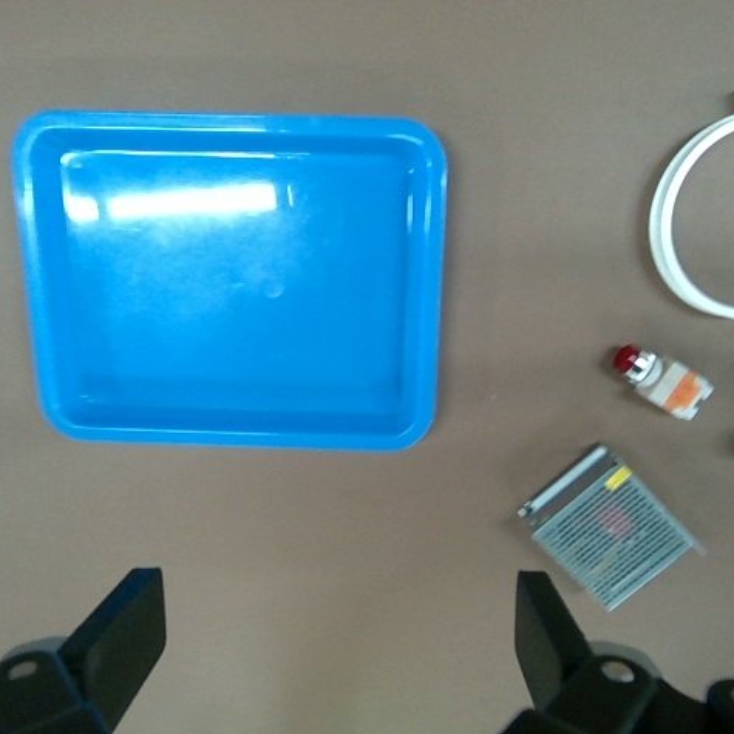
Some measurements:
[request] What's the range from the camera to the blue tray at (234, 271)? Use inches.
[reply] Approximately 20in.
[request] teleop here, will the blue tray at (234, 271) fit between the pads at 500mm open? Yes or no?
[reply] Yes.
